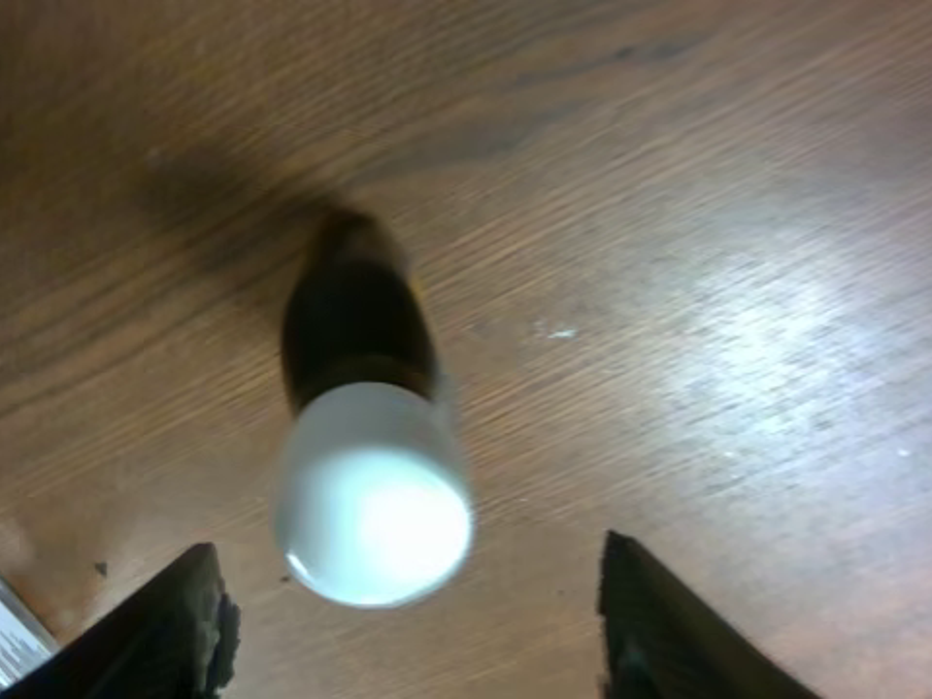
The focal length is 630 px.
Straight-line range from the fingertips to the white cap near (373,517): 12 mm.
